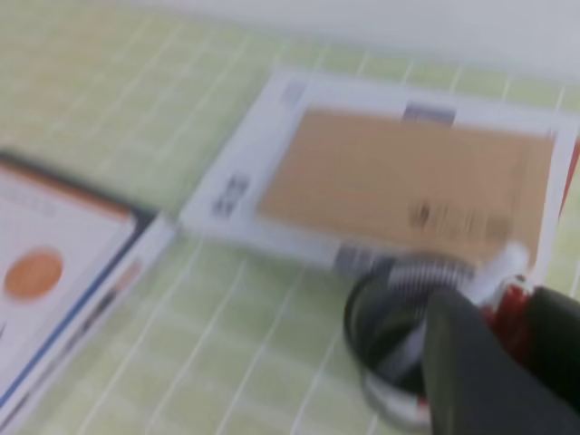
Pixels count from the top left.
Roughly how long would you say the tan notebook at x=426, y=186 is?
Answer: 21 cm.
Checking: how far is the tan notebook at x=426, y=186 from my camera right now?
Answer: 44 cm.
